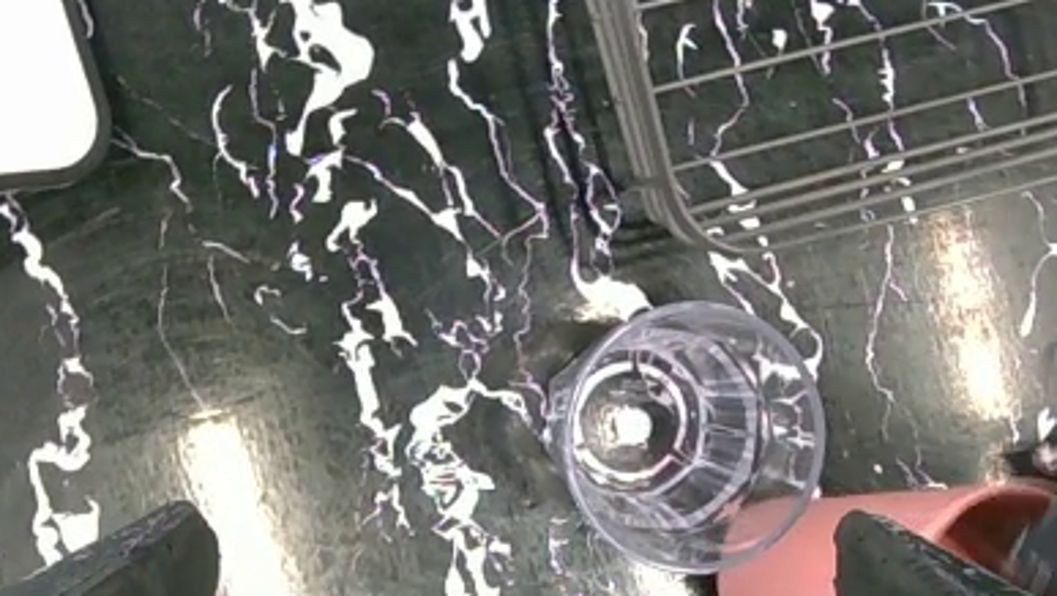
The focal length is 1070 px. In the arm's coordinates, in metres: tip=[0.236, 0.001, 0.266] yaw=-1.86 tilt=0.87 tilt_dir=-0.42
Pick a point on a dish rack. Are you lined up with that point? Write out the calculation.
Dish rack: pixel (878, 4)
Spot straight below the gripper: (427, 443)
Gap right in the picture ≈ 0.176 m
Gap up in the picture ≈ 0.177 m
Picture right, in the arm's axes = (cos(yaw), sin(yaw)) = (cos(-1.86), sin(-1.86)) = (-0.285, -0.958)
Picture up, in the arm's axes = (-sin(yaw), cos(yaw)) = (0.958, -0.285)
Move = gap right · picture right + gap up · picture up = 0.176 · (-0.285, -0.958) + 0.177 · (0.958, -0.285) = (0.119, -0.219) m
New position = tip + move = (0.236, 0.001) + (0.119, -0.219) = (0.355, -0.218) m
Length of the move = √(0.119² + (-0.219)²) = 0.249 m
Lined up (within 0.02 m)? 0.249 ≥ 0.02, so no
